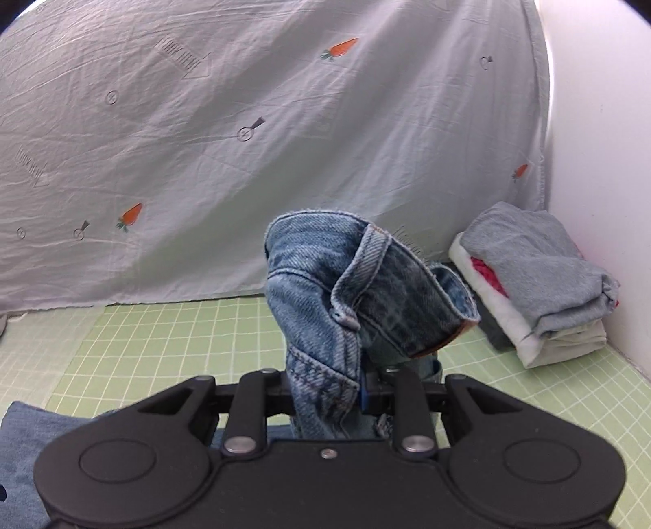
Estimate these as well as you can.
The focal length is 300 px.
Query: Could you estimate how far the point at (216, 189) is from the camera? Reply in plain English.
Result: The distance between the lens and the point at (216, 189) is 0.486 metres.
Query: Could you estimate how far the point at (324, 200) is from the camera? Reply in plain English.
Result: The distance between the lens and the point at (324, 200) is 0.529 metres.
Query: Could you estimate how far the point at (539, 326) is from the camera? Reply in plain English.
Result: The distance between the lens and the point at (539, 326) is 0.323 metres.
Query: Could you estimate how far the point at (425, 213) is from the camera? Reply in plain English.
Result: The distance between the lens and the point at (425, 213) is 0.545 metres.
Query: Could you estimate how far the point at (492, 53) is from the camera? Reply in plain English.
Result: The distance between the lens and the point at (492, 53) is 0.415 metres.
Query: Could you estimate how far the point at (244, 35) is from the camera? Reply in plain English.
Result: The distance between the lens and the point at (244, 35) is 0.382 metres.
